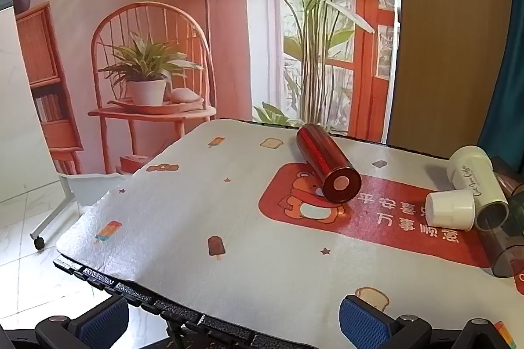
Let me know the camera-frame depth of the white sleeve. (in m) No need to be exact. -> 0.39 m
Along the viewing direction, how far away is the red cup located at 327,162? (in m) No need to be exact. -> 0.47 m
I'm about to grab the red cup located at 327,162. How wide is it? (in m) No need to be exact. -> 0.05 m
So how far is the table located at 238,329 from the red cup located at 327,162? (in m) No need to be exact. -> 0.28 m
